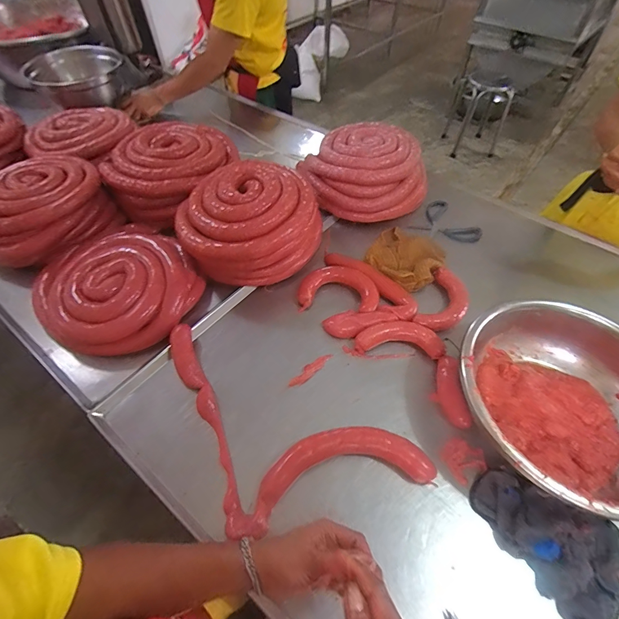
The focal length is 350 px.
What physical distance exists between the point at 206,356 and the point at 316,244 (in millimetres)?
369

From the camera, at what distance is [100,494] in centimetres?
125.9

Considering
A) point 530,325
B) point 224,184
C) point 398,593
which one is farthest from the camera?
point 224,184

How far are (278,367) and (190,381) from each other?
0.166m

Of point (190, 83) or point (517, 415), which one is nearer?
point (517, 415)

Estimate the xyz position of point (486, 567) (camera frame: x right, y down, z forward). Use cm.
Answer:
(25.2, 36.8, 49.6)

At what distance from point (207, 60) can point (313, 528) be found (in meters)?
1.302

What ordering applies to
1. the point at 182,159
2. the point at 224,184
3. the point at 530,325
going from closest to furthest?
the point at 530,325 < the point at 224,184 < the point at 182,159

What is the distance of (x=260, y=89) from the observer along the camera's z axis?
1303 millimetres

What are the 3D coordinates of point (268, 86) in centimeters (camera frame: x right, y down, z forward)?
(-15.3, -83.3, 130.0)

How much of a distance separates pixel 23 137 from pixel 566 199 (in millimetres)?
1443

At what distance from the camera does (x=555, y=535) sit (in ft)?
1.552

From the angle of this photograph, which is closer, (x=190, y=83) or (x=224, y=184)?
(x=224, y=184)

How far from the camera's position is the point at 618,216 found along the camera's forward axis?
32.54 inches

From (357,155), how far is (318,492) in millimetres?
766

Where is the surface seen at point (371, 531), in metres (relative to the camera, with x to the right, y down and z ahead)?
(0.093, 0.330, 0.517)

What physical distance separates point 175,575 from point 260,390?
1.058 feet

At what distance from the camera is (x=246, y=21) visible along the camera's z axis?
40.72 inches

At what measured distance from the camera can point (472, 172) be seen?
2.392 metres

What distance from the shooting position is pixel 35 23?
138.0 cm

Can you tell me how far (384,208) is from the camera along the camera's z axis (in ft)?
2.961

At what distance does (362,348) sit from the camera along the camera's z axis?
69.2 cm

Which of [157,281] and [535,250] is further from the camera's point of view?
[535,250]
